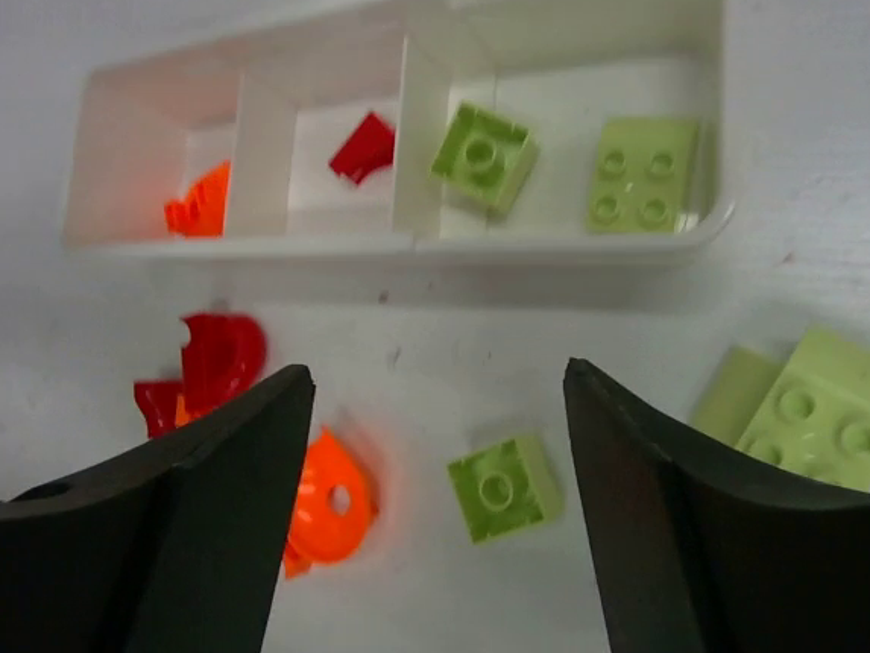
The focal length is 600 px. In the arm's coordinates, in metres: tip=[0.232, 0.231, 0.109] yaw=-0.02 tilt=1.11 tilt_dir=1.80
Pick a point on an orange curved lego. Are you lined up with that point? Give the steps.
Orange curved lego: pixel (325, 535)
Going straight down, the gripper lands at: (549, 385)
Gap right in the image ~ -0.093 m
Gap up in the image ~ -0.059 m
Image right, in the arm's axes = (cos(yaw), sin(yaw)) = (cos(-0.02), sin(-0.02)) = (1.000, -0.020)
Image up, in the arm's axes = (-sin(yaw), cos(yaw)) = (0.020, 1.000)
Move = gap right * image right + gap up * image up = -0.093 * (1.000, -0.020) + (-0.059) * (0.020, 1.000) = (-0.094, -0.057) m
Goal = tip + move = (0.232, 0.231) + (-0.094, -0.057) = (0.138, 0.174) m
Distance to move = sqrt((-0.094)**2 + (-0.057)**2) = 0.110 m
Lined up (within 0.02 m)? 0.110 >= 0.02, so no
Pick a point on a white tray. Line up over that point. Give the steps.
White tray: pixel (571, 38)
Going straight down, the gripper lands at: (549, 385)
Gap right in the image ~ 0.018 m
Gap up in the image ~ 0.131 m
Image right, in the arm's axes = (cos(yaw), sin(yaw)) = (cos(-0.02), sin(-0.02)) = (1.000, -0.020)
Image up, in the arm's axes = (-sin(yaw), cos(yaw)) = (0.020, 1.000)
Move = gap right * image right + gap up * image up = 0.018 * (1.000, -0.020) + 0.131 * (0.020, 1.000) = (0.021, 0.131) m
Goal = tip + move = (0.232, 0.231) + (0.021, 0.131) = (0.253, 0.362) m
Distance to move = sqrt(0.021**2 + 0.131**2) = 0.133 m
Already lined up (within 0.02 m)? 0.133 >= 0.02, so no
